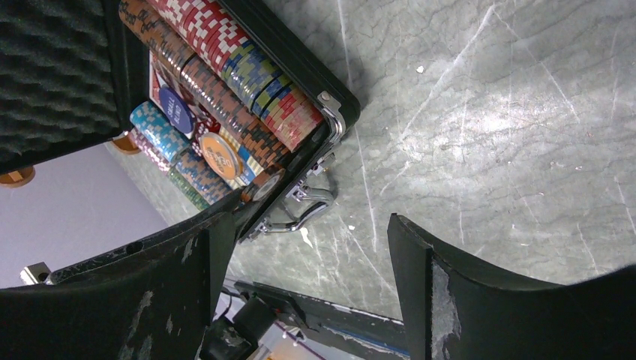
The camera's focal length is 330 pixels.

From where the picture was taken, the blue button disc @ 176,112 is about thirty-one centimetres away.
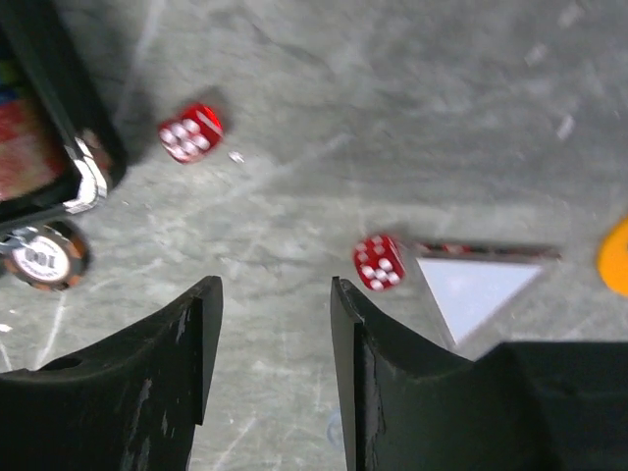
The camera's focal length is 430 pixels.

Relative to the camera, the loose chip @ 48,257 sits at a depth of twenty centimetres.
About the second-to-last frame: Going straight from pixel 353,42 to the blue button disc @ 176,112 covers nineteen centimetres.
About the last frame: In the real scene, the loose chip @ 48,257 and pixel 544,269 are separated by twenty-three centimetres, point to point.
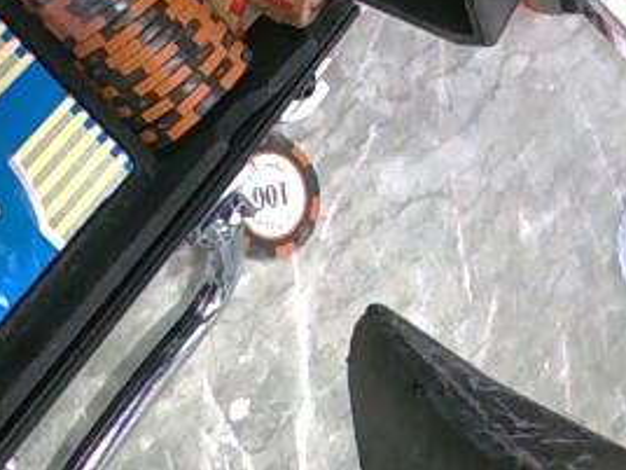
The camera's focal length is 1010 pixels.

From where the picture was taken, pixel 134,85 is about twenty-six centimetres away.
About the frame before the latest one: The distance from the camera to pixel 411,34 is fifteen centimetres.
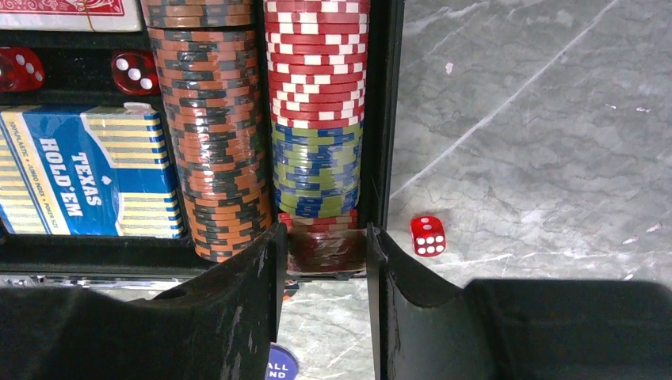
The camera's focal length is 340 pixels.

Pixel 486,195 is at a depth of twenty centimetres.
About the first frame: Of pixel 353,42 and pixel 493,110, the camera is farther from pixel 353,42.
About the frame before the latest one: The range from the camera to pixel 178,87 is twenty-six centimetres.
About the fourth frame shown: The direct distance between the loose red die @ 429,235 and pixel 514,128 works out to seven centimetres.
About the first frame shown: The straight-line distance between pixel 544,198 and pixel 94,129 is forty-seven centimetres.
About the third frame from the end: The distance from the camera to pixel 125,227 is nineteen centimetres.
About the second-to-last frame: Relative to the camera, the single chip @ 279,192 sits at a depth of thirty-two centimetres.
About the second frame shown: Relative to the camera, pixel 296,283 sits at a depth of twenty-one centimetres.
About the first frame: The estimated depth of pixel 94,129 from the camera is forty centimetres.
